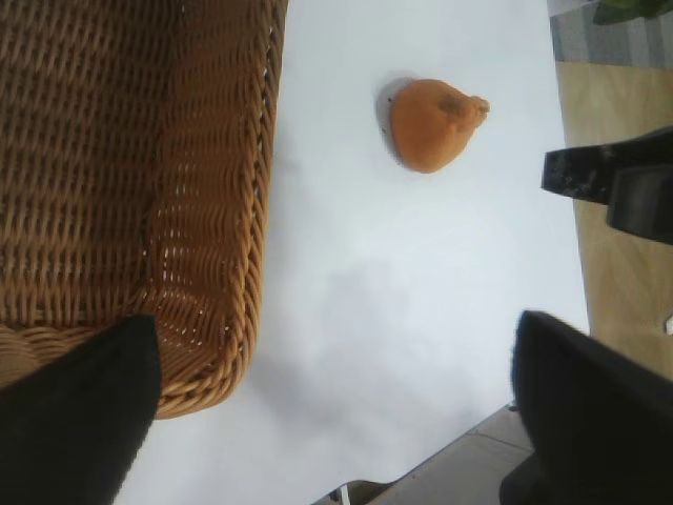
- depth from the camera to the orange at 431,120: 0.45 m
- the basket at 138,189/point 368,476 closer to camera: the basket at 138,189
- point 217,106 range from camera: 0.29 m
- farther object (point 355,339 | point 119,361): point 355,339
